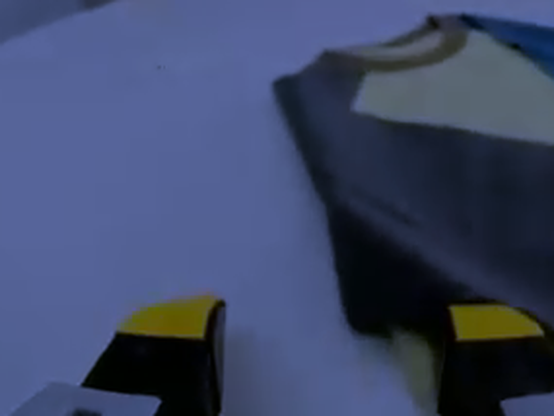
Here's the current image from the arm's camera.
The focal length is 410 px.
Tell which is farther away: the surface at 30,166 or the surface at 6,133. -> Farther: the surface at 6,133
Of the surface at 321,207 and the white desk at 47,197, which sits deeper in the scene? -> I'd go with the white desk at 47,197.
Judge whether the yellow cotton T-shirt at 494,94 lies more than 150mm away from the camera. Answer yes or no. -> Yes.
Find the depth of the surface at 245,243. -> I'd estimate 177mm.
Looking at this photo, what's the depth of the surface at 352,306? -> 132mm or so.
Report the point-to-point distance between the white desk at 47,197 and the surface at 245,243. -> It comes to 141mm.
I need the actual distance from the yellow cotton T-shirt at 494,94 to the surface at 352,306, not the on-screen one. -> Somewhere around 177mm.
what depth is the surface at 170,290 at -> 163mm or so.
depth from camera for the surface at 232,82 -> Roughly 314mm from the viewpoint.
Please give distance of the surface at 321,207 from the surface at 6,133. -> Roughly 307mm in a straight line.
